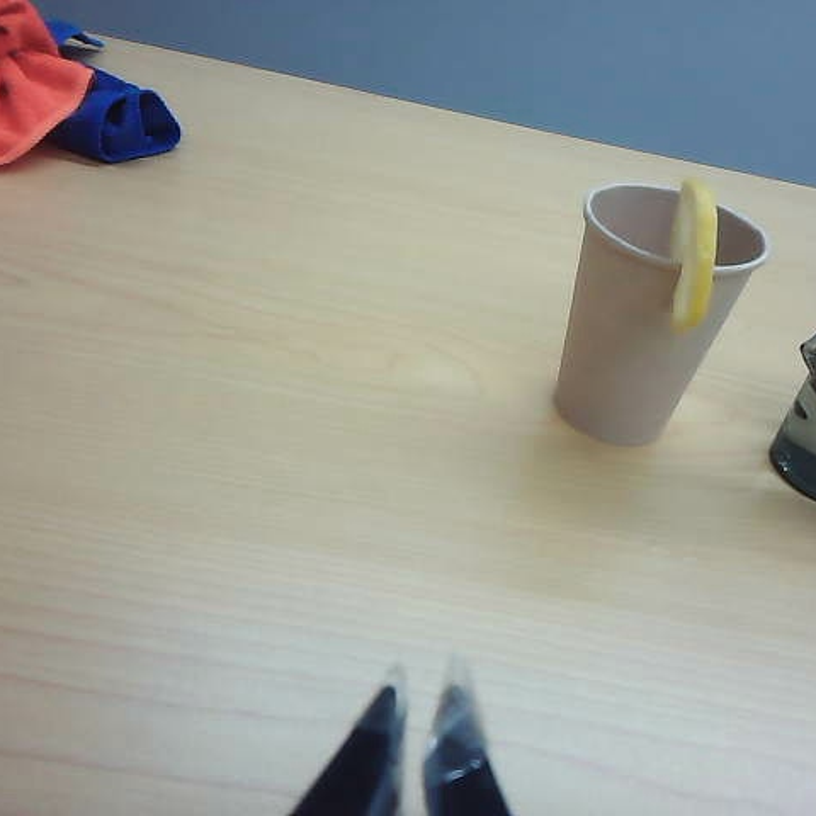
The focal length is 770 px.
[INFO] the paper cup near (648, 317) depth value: 285 millimeters
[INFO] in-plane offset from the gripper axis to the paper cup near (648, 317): 64 millimeters right and 29 millimeters down
